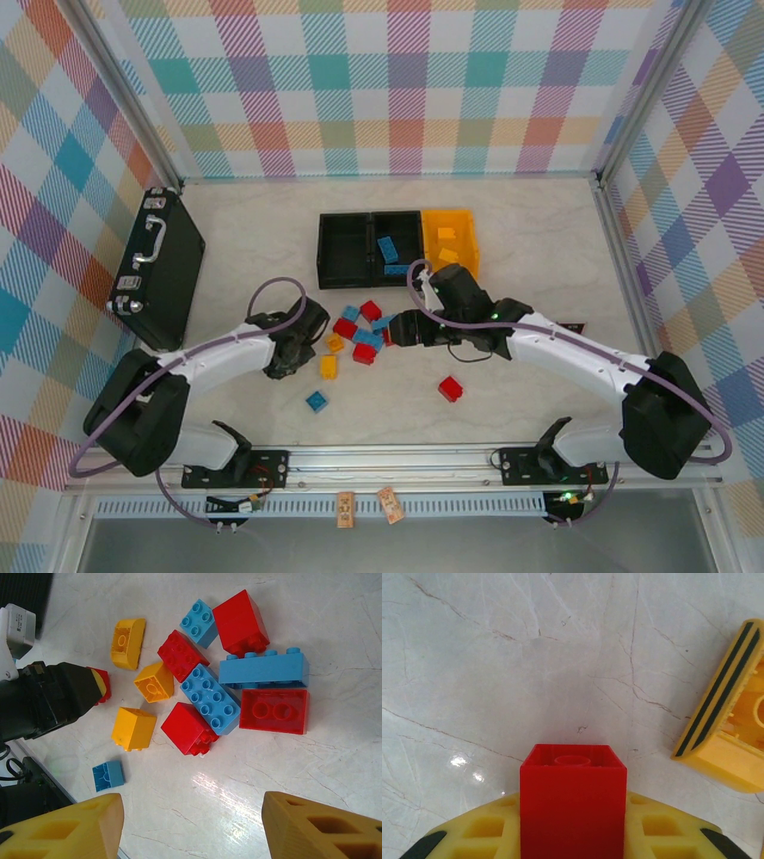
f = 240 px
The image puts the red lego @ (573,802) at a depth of 6.4 centimetres.
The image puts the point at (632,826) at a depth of 6.5 centimetres.
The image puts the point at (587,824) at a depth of 6.5 centimetres.
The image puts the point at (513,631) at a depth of 9.9 centimetres.
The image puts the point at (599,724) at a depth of 10.2 centimetres.
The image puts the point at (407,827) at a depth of 10.6 centimetres.
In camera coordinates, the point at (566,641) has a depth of 9.9 centimetres.
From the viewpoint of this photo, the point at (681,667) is 10.0 centimetres away.
